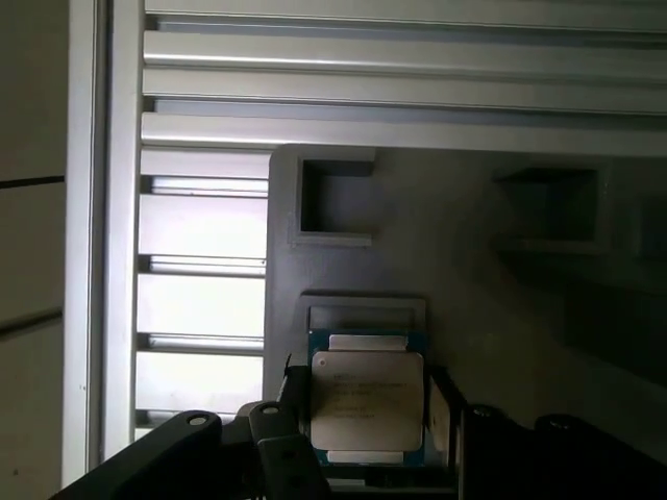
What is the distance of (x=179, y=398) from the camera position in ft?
0.68

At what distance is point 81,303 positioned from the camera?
0.673 feet

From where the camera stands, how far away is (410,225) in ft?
0.65

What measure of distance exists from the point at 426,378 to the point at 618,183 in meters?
0.14

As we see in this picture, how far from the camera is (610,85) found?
0.20 metres

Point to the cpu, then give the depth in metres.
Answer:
(367,400), 0.153 metres

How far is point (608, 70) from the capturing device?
201 millimetres

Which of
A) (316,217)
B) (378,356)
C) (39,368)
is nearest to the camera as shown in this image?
(378,356)

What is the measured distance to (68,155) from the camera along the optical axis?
203 mm

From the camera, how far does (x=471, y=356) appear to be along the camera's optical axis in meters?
0.20

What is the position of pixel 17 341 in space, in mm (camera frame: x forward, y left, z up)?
(1037, 808, -220)

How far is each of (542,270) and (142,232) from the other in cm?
19.8

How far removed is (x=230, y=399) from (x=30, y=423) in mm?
1172

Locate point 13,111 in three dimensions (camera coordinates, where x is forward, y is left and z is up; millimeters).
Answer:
(1017, 803, 357)

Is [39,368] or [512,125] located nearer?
[512,125]

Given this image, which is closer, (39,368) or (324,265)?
(324,265)

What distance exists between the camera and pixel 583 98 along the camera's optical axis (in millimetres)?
201

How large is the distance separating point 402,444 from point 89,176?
0.627 feet
